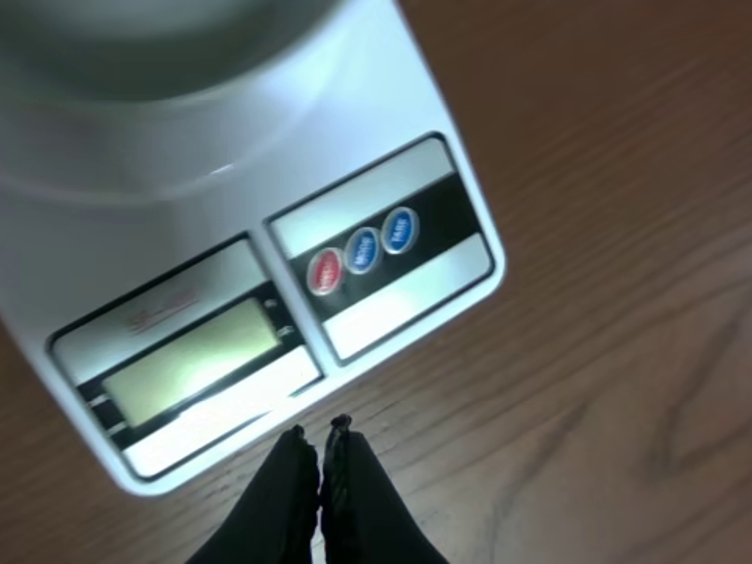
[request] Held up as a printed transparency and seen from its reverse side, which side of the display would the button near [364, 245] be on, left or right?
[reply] left
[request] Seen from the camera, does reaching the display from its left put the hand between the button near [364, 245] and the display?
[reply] no
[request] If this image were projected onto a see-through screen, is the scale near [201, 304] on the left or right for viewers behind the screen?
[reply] right
